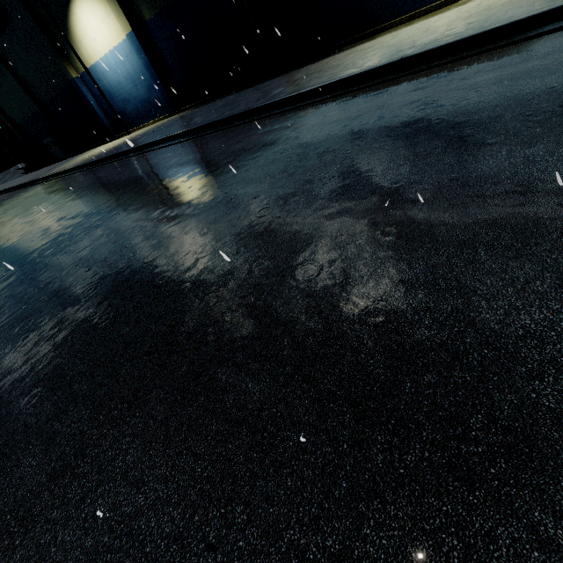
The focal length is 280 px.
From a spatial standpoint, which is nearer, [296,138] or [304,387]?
[304,387]

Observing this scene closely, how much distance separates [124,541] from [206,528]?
19.0 inches

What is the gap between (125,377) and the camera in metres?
2.38

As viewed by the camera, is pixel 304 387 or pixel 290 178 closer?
pixel 304 387

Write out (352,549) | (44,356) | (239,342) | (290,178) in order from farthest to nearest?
(290,178), (44,356), (239,342), (352,549)

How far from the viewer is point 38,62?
25891 millimetres

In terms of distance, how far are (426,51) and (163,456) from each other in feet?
27.1

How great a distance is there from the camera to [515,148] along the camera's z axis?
2760mm

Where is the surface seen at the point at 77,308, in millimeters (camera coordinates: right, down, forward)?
(-2648, 349, 3660)

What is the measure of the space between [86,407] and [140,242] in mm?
2941

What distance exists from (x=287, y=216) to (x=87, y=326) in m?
2.64

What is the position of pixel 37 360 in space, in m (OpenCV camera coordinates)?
(-2.68, 0.86, 3.09)

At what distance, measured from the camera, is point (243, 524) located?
4.40 ft

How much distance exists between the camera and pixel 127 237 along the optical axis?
5.00 m

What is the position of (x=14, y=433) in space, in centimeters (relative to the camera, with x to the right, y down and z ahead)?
(-225, 128, 237)

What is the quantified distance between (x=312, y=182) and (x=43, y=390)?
12.4ft

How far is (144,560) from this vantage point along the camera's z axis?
138 centimetres

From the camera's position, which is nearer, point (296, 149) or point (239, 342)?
point (239, 342)

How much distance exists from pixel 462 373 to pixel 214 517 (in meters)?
1.46

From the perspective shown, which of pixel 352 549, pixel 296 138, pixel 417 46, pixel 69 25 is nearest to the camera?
pixel 352 549

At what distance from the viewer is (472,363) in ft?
4.89

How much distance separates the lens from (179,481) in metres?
1.59

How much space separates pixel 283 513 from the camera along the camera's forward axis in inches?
51.8
